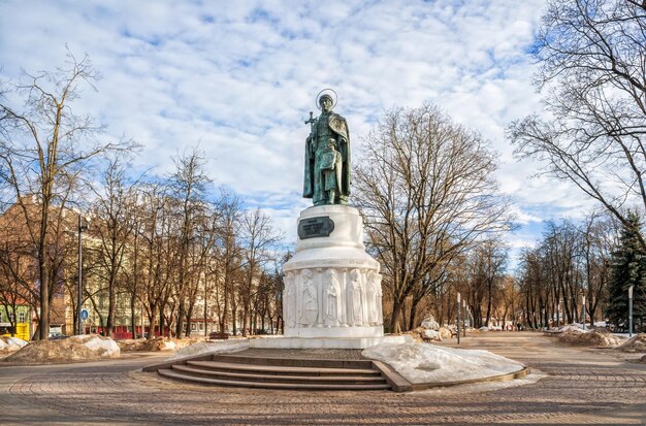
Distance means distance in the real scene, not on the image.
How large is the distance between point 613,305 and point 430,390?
3423 cm

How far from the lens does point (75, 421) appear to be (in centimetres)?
807

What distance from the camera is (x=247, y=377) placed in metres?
12.1

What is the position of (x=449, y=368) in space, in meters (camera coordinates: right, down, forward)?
(2.63, 3.24, 11.98)

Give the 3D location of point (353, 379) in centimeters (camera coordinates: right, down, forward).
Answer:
(61, 331, 1148)

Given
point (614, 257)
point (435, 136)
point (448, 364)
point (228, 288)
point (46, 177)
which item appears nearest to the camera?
point (448, 364)

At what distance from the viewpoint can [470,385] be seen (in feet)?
37.7

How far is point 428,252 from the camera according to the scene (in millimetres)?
31969

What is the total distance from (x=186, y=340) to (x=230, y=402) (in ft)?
68.7

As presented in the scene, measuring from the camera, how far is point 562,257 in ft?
185

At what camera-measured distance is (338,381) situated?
11.5m

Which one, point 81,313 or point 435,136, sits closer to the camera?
point 81,313

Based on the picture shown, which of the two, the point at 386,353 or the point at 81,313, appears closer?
the point at 386,353

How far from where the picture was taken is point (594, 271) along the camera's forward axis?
5819cm

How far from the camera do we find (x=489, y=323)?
72688 millimetres

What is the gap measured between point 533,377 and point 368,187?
18160 mm

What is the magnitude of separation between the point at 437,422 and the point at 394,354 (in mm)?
4846

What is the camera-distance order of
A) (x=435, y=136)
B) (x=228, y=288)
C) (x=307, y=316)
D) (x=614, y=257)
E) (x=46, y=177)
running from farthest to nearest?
(x=614, y=257) → (x=228, y=288) → (x=435, y=136) → (x=46, y=177) → (x=307, y=316)

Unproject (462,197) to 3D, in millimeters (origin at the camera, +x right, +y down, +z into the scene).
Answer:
(7278, -806, 29984)

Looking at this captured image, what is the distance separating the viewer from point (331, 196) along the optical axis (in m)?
17.5

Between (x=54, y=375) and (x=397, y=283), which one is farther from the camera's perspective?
(x=397, y=283)

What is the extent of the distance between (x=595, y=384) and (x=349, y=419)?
671cm

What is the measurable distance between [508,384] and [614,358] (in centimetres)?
1040
